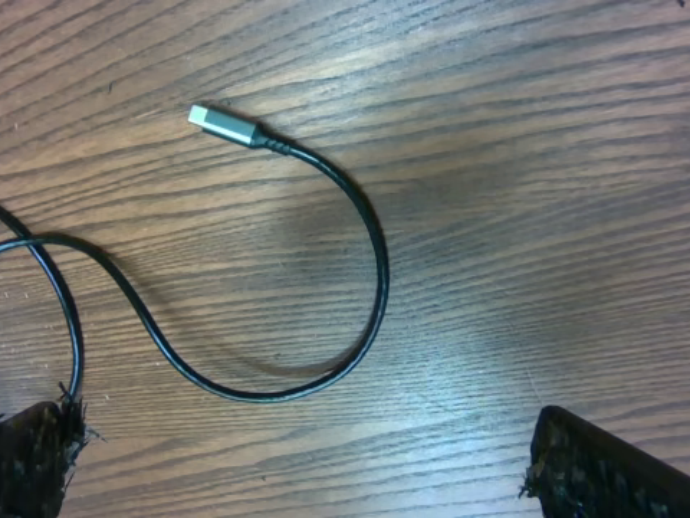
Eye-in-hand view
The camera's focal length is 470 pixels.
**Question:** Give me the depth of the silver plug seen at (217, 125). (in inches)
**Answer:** 7.2 in

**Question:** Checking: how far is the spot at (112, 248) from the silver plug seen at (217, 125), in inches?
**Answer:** 3.3 in

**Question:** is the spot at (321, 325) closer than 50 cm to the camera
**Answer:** yes

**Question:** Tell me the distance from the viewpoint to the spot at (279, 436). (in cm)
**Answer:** 23.9 cm

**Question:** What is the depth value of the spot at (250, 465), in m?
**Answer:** 0.249 m

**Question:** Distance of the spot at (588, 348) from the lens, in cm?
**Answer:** 20.1 cm

